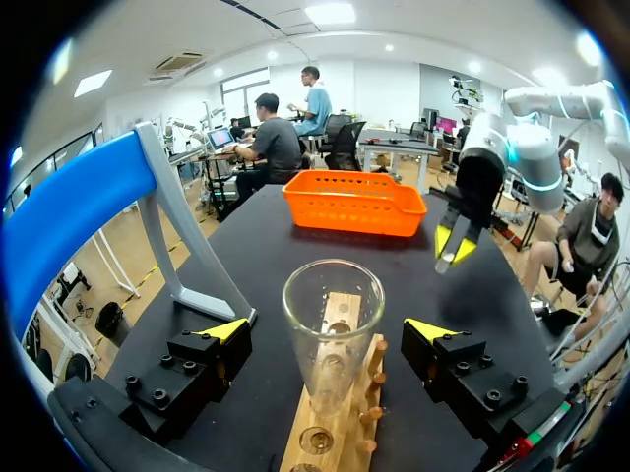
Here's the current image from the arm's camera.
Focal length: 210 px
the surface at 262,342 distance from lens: 24 centimetres
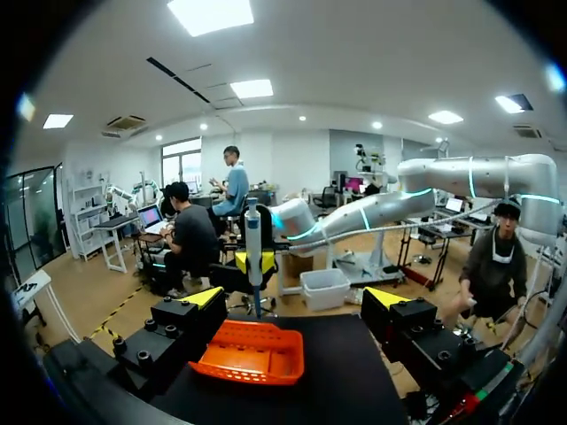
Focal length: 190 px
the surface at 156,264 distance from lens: 200 centimetres
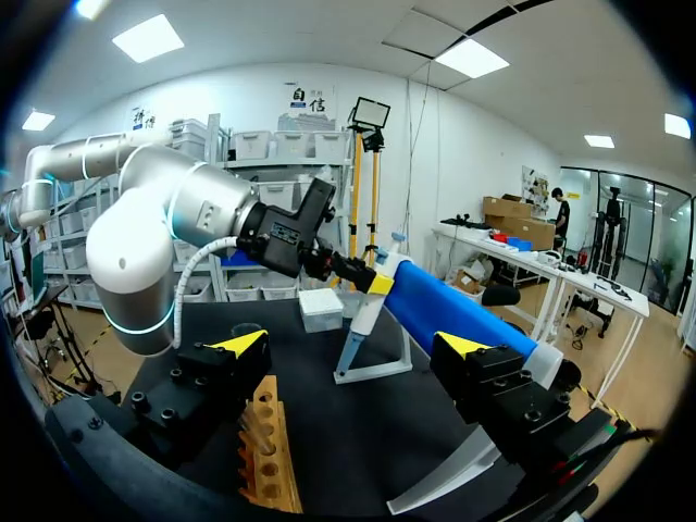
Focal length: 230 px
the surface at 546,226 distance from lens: 232 centimetres
